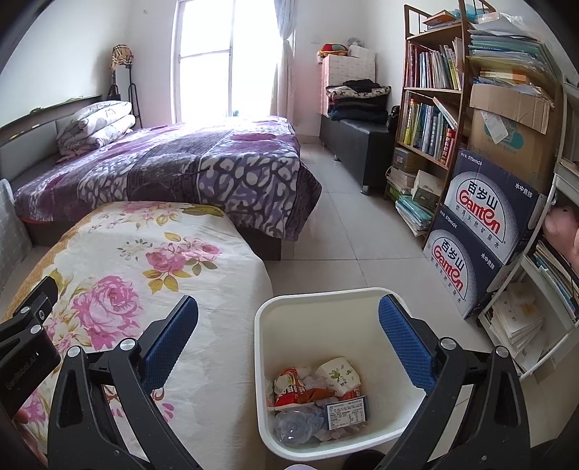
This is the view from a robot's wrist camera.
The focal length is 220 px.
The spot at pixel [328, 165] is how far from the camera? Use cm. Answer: Approx. 174.4 centimetres.
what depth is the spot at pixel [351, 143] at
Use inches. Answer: Approx. 52.7 inches.
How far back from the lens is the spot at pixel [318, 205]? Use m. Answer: Approx. 1.129 metres.
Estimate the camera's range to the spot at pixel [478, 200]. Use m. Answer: Approx. 0.510 metres.
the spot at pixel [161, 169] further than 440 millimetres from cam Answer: Yes.
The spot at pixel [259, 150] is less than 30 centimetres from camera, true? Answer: No.
